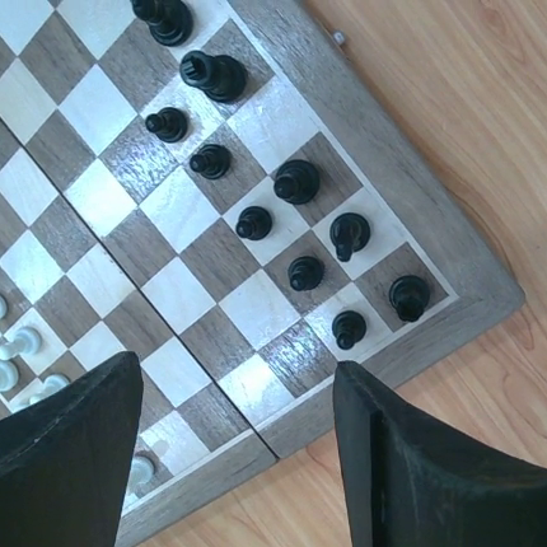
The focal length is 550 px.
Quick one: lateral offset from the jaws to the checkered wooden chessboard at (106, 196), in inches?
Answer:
Should be 2.7 in to the left.
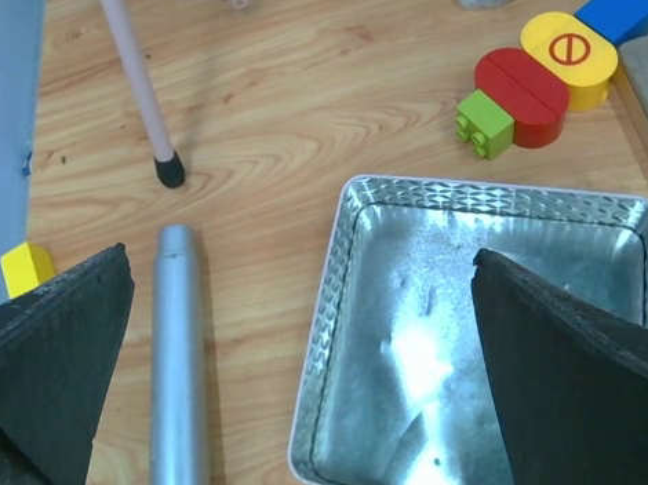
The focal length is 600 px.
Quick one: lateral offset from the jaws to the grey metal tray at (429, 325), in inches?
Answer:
Should be 2.9 in to the right.
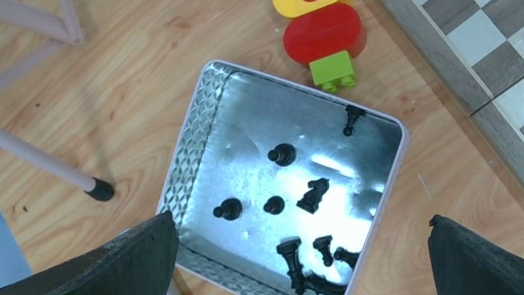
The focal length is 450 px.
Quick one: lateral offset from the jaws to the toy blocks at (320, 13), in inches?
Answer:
Should be 0.5 in to the right.
